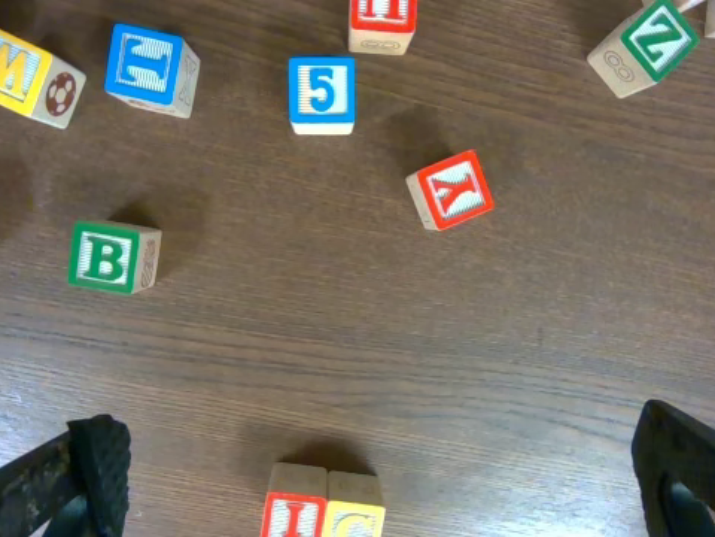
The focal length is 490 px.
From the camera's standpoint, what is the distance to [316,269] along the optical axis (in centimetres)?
26.0

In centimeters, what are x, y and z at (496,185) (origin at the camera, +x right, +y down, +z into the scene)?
(7.5, -4.5, 26.0)

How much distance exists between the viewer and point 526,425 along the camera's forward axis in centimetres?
27.5

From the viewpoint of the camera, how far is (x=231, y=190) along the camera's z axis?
0.832 feet

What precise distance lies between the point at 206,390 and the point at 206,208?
0.10 meters

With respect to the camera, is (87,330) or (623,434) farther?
(623,434)

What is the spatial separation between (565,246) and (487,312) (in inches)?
2.22

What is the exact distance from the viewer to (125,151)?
249 mm

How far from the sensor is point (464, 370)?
270 mm

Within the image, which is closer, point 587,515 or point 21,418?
point 21,418

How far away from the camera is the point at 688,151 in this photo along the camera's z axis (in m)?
0.26

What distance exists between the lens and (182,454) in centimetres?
26.6

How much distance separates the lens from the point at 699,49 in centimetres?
25.8

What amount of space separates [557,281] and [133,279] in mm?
220

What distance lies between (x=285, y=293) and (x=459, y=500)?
15.6cm

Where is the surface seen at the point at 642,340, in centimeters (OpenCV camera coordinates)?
(16.4, 4.2, 27.4)

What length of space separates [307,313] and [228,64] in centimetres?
13.5

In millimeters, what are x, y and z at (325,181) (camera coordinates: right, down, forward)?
(-17, -46, 255)

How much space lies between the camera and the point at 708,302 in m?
0.27

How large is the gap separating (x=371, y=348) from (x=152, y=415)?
4.88 inches
